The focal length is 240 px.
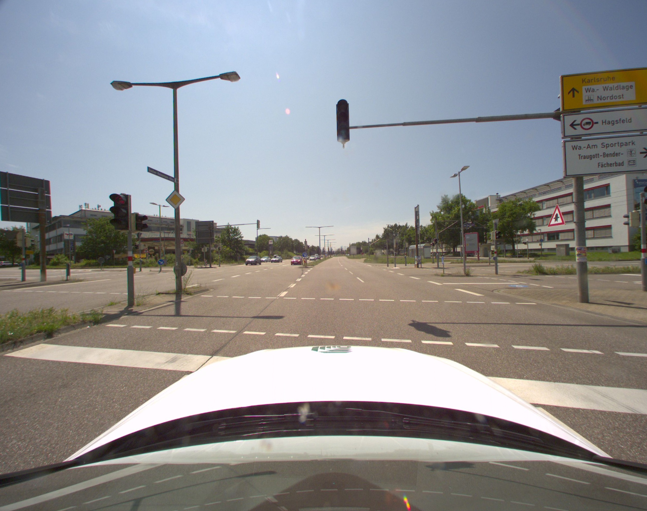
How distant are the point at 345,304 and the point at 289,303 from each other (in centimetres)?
186

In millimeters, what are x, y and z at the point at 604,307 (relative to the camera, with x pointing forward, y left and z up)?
(6471, -7389, -1396)

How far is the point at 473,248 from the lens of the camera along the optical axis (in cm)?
3218

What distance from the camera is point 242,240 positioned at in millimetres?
61648

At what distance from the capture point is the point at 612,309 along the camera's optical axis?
20.4 ft

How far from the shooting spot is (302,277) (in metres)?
17.4

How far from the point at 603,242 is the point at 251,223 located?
179 ft

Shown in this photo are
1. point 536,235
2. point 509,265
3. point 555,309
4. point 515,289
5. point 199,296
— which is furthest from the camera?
point 536,235

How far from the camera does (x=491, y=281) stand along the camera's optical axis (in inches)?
503

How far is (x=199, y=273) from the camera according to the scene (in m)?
22.8

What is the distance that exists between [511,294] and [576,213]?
50165mm

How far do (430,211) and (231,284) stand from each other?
2355 inches

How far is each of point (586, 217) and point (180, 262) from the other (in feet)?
239

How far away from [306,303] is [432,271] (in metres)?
16.4

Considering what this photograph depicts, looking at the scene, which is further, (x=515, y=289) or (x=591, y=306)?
(x=515, y=289)

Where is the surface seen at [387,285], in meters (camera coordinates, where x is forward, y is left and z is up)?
(11.73, -2.87, -1.52)

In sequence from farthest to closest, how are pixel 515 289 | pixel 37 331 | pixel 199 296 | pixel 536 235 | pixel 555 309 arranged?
pixel 536 235 → pixel 515 289 → pixel 199 296 → pixel 555 309 → pixel 37 331

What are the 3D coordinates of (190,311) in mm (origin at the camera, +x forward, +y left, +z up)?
(6890, 3927, -1614)

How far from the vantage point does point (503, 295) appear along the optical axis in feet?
28.3

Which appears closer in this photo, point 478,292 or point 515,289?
point 478,292

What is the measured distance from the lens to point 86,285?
1365cm

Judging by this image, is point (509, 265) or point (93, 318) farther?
point (509, 265)

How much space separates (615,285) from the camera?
10218 millimetres
